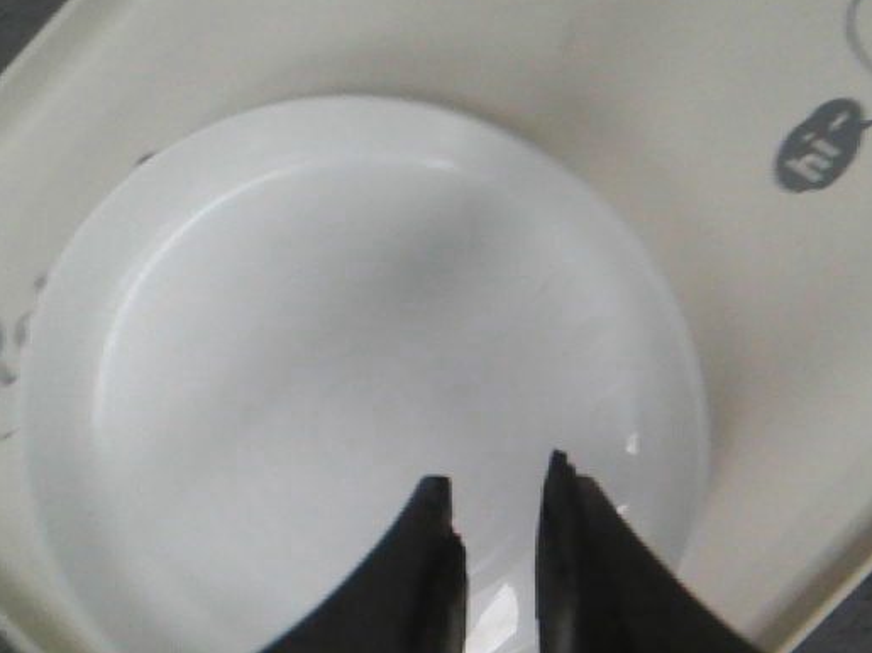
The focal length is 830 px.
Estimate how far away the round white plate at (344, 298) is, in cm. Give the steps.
Actual span ≈ 18.3 cm
Edge pixels: (32, 341), (696, 499)
Span in pixels = √((696 − 32)² + (499 − 341)²) = 683 px
Depth = focal length × actual span / span in pixels = 830 × 18.3 / 683 = 22.2 cm
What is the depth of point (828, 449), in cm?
23.2
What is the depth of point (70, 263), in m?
0.224
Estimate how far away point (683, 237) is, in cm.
23.4
